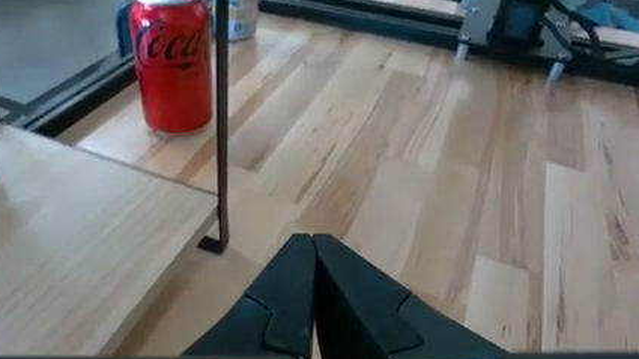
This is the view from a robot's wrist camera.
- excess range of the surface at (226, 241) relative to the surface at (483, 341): 0.27 m.
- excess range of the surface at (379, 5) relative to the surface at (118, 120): 0.25 m.
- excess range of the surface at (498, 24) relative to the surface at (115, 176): 0.29 m.
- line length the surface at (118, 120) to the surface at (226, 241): 0.20 m.
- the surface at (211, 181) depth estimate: 0.39 m.
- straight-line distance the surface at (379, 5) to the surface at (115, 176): 0.50 m.
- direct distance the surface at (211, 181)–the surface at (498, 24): 0.42 m.
